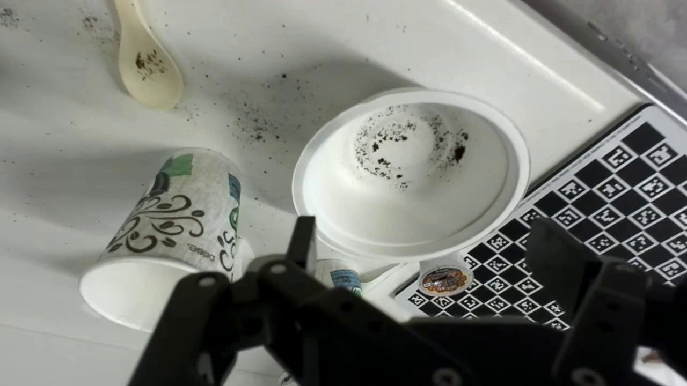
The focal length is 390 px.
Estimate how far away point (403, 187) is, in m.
0.33
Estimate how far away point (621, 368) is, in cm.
7.2
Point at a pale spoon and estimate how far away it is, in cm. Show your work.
Location: (150, 75)
Edges: (118, 69), (160, 44)
Span in pixels = sqrt((160 - 118)^2 + (69 - 44)^2) = 49 px
Real span ≈ 3.2 cm
Distance = focal length * real span / span in pixels = 390 * 3.2 / 49 = 25.5 cm
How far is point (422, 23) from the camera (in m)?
0.24
